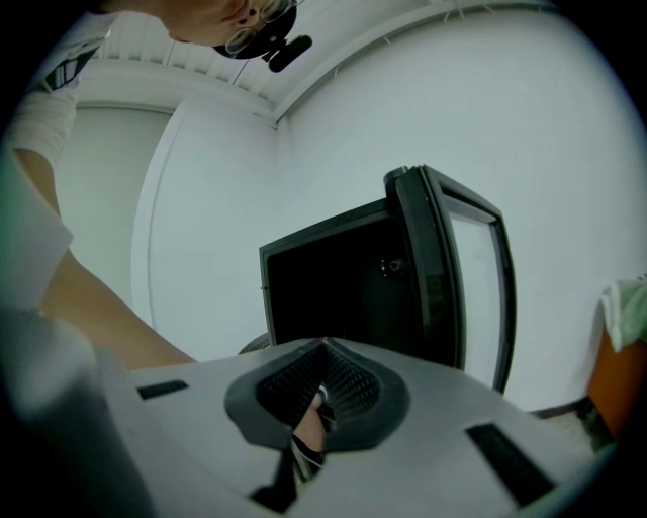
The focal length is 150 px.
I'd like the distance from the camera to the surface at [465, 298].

0.124 meters

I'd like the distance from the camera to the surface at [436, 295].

0.126 meters

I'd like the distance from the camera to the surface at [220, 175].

0.851 meters

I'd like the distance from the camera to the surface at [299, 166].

1.104 meters

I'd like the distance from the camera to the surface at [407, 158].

0.628 meters

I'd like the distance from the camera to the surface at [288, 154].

1.182 meters

